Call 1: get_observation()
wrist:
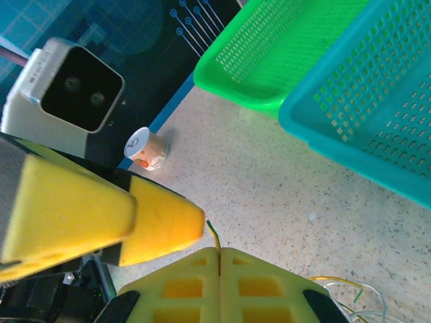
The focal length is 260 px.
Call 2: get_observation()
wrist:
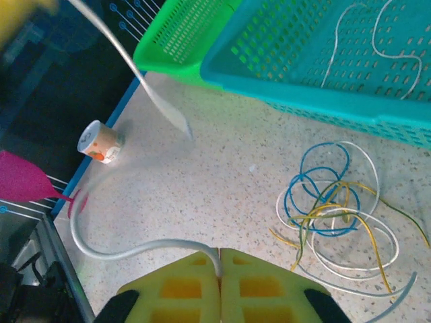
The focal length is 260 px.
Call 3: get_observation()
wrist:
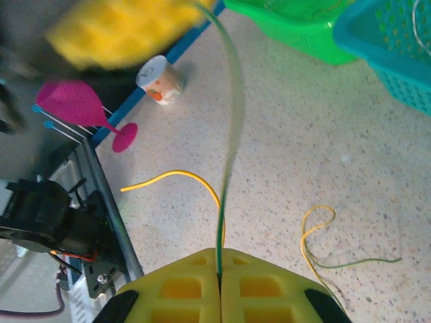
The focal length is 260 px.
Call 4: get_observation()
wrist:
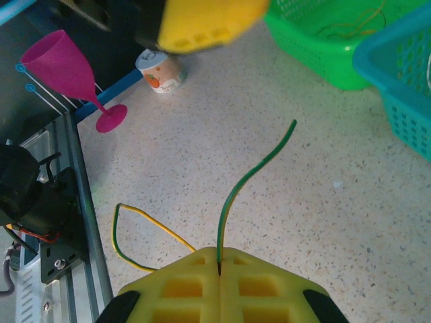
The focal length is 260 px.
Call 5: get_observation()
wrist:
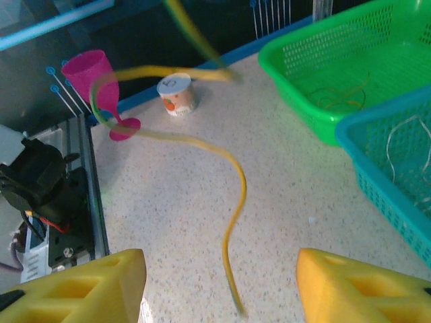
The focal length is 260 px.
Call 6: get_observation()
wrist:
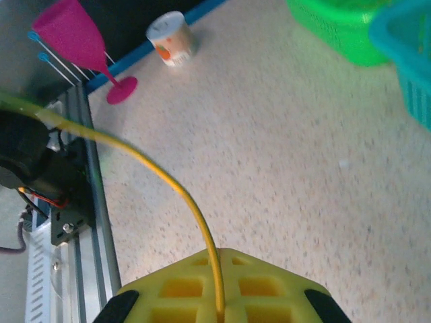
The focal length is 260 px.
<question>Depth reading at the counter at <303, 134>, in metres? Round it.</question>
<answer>0.31</answer>
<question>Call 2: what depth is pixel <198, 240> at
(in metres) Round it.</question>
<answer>0.32</answer>
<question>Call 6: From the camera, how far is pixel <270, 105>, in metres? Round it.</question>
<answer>0.36</answer>
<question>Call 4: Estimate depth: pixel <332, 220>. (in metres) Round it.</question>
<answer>0.26</answer>
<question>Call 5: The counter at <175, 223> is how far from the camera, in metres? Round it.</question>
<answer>0.41</answer>
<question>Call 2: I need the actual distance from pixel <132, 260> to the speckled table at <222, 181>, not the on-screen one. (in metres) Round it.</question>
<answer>0.18</answer>
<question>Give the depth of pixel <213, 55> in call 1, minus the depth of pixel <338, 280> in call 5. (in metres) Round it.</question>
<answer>0.41</answer>
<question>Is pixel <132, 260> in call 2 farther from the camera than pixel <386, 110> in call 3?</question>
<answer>yes</answer>
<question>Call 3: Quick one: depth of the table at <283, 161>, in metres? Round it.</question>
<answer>0.33</answer>
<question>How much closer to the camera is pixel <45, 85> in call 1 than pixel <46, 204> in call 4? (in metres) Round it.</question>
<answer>0.22</answer>
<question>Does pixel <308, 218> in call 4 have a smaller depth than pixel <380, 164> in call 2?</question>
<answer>no</answer>
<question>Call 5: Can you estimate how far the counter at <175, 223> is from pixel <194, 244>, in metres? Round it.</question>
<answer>0.05</answer>
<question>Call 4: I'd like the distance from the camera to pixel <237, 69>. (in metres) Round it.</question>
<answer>0.46</answer>
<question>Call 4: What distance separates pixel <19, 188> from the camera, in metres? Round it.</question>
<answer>0.32</answer>
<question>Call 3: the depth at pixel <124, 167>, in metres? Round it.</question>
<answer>0.51</answer>
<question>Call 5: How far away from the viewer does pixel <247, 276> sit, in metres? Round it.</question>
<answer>0.33</answer>
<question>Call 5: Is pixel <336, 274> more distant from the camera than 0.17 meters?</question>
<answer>no</answer>
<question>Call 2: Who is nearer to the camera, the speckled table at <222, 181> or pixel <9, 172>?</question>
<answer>speckled table at <222, 181></answer>
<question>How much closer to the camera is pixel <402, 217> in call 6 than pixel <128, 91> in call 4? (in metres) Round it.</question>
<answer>0.34</answer>
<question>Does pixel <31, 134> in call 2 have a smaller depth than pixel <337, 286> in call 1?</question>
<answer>no</answer>
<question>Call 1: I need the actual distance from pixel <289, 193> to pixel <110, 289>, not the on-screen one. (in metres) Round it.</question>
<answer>0.35</answer>
